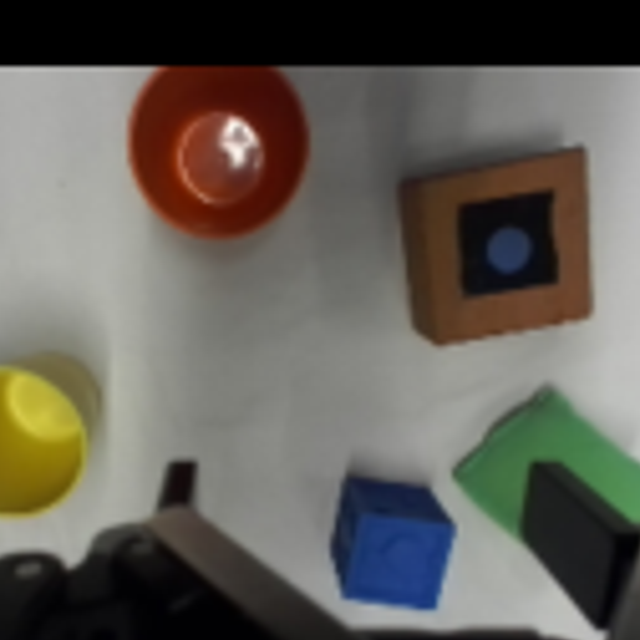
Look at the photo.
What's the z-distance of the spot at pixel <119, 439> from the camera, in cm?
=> About 36.8 cm
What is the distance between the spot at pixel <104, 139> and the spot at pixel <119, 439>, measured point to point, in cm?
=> About 17.7 cm
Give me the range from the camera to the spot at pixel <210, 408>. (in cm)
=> About 37.4 cm
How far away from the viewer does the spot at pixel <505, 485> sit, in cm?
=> About 38.2 cm
